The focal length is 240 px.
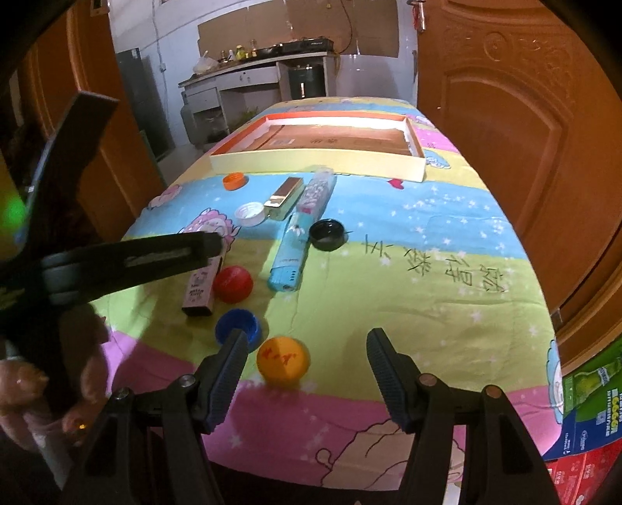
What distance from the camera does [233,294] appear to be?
174mm

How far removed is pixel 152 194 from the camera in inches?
12.46

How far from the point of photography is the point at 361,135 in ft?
1.219

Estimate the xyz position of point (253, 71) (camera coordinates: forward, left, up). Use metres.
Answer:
(1.193, 0.387, 1.395)

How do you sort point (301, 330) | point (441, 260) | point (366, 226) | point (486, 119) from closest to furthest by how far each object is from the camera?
point (301, 330)
point (441, 260)
point (366, 226)
point (486, 119)

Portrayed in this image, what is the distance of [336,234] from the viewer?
19.6 cm

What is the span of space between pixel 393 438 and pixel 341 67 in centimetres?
222.9

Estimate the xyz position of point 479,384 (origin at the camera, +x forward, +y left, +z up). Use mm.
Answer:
(114, -112, -74)

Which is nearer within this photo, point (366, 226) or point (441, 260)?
point (441, 260)

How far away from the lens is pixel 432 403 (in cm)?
6.2

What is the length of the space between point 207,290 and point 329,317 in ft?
0.315

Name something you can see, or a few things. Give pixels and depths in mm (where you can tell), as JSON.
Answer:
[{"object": "desk", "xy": [428, 249], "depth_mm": 191}, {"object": "smooth orange ball", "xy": [283, 361], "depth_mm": 132}, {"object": "red cap", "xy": [232, 284], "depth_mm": 175}, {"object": "ridged blue cap", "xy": [237, 326]}]

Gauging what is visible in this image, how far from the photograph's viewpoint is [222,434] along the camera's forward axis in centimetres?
11.4

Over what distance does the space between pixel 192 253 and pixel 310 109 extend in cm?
65.5

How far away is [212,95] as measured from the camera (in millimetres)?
1373

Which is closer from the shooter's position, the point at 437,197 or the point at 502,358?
the point at 502,358

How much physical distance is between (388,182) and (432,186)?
5.8 cm

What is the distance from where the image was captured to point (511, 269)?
0.166m
